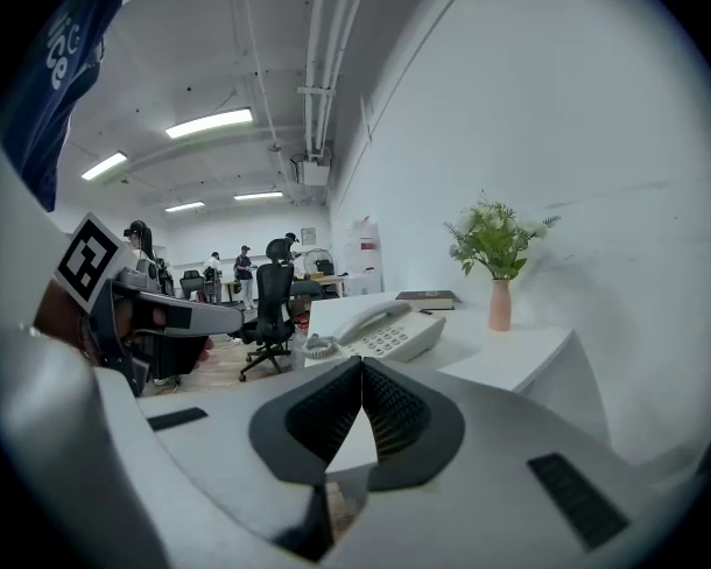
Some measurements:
Say whether point [274, 328] sits closer to the lens than the telephone @ [384, 332] does.

No

Any idea how far the telephone @ [384, 332] is from point [247, 224]?

The distance is about 5.79 m.

depth of point [478, 327]

Roughly 0.42 m.

How much farther into the scene does point [287, 117] lie than point [347, 384]?

1.96 m, approximately.

